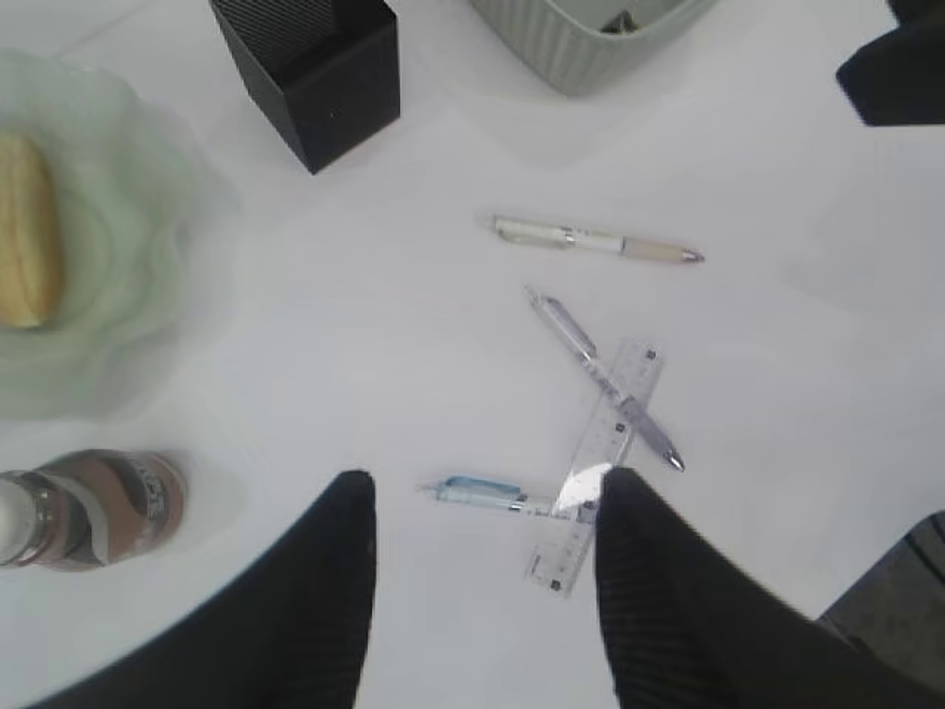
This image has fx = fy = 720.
Along the tool axis, the black pen holder at (x=332, y=80) sits beyond the tool tip by 0.296 m.
In the camera picture, the vertical way to aim at the black pen holder at (x=332, y=80) is up.
I need to move sideways to line up with the black pen holder at (x=332, y=80), and the move is 0.077 m to the left.
The TCP must translate sideways to align with the pale green plate at (x=126, y=183), by 0.213 m to the left.
The distance separating the grey pen at (x=550, y=309) from the fingertips is 0.335 m.
The estimated depth of the pale green plate at (x=126, y=183) from the camera is 0.438 m.
